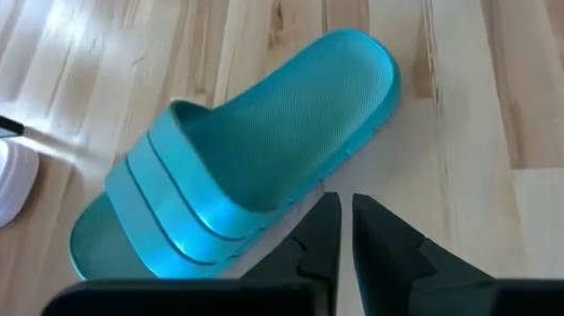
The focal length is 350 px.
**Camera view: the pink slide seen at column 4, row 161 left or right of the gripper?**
left

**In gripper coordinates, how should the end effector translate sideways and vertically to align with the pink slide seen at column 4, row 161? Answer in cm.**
27 left, 5 down

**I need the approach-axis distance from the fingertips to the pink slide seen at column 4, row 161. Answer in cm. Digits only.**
17

